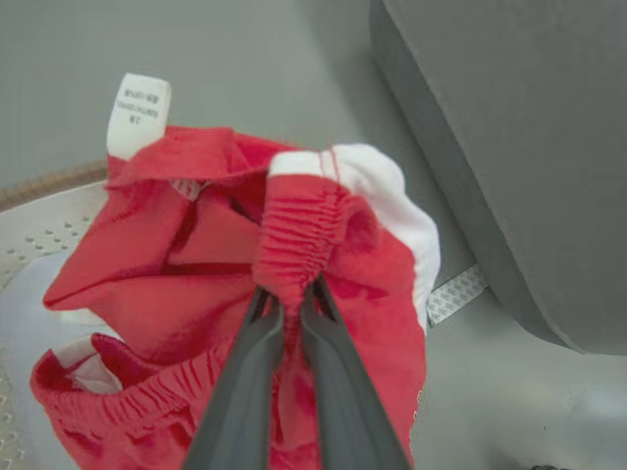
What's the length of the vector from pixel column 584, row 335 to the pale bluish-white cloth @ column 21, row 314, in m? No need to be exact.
approx. 0.54 m
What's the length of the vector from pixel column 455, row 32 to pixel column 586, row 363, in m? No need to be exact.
approx. 0.49 m
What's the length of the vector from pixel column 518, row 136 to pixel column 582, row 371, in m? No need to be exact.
approx. 0.36 m
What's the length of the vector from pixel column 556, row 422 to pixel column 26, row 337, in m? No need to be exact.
approx. 0.60 m
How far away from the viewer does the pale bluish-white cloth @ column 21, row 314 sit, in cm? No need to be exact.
approx. 22 cm
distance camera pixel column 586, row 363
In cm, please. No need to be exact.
approx. 47 cm
